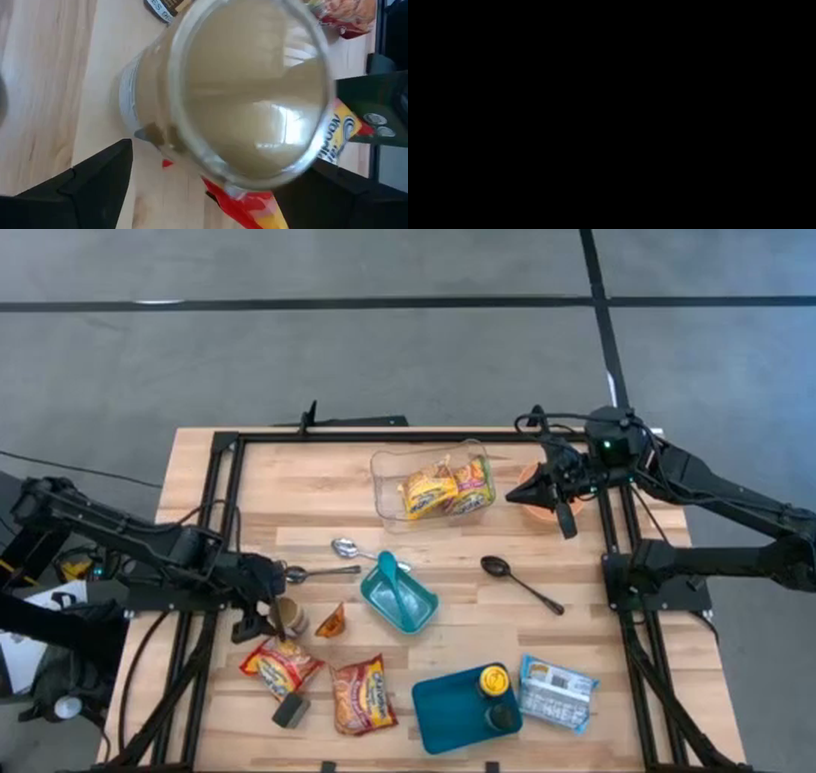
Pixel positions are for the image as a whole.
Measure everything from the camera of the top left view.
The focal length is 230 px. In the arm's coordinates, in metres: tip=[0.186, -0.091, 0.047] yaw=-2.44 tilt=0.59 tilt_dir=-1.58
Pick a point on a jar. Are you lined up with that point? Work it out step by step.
Jar: at (236, 84)
Spot straight below the gripper: (160, 142)
Gap right in the image ≈ -0.015 m, after correcting for the viewing angle (in raw pixels, the point is right of the landing spot)
Gap up in the image ≈ 0.021 m
Image right, in the arm's axes = (cos(yaw), sin(yaw)) = (cos(-2.44), sin(-2.44)) = (-0.764, -0.645)
Image up, in the arm's axes = (-sin(yaw), cos(yaw)) = (0.645, -0.764)
Move = gap right * image right + gap up * image up = -0.015 * (-0.764, -0.645) + 0.021 * (0.645, -0.764) = (0.025, -0.006) m
Goal = tip + move = (0.186, -0.091) + (0.025, -0.006) = (0.211, -0.097) m
Distance to move = sqrt(0.025^2 + (-0.006)^2) = 0.026 m
Lined up (within 0.02 m)? 0.026 >= 0.02, so no
